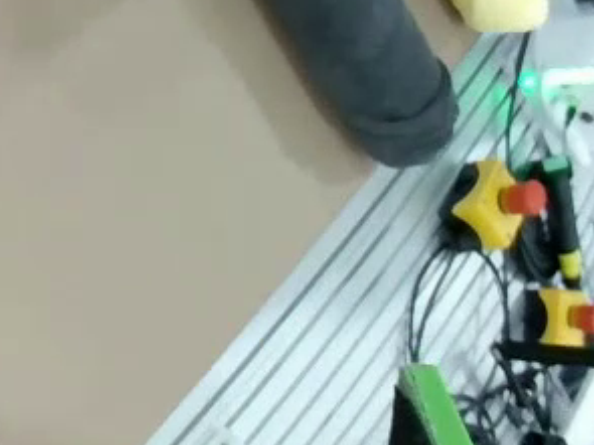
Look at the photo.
### which of the point at (294,433) and the point at (506,393) does the camera see from farther away
point at (506,393)

### In three-dimensional space, how far apart are the point at (526,81) and the point at (141,67), in cm? No need to be exact. Leave out the unit.
65

### Am I right that the point at (325,81) is closer to the camera than the point at (526,81), or not? Yes or no?
Yes.

### Determine the distance from the point at (498,383) to the point at (506,393). Report lengths in cm. No need to be exact. Leave out the unit.
2

### I'd like to know which is nearer the camera: the point at (498,383) or the point at (141,67).
point at (141,67)

### Work out how far the point at (45,439) is from the camera's viewpoint. Report lengths in cm. No need to be exact. Leave out the unit.
39

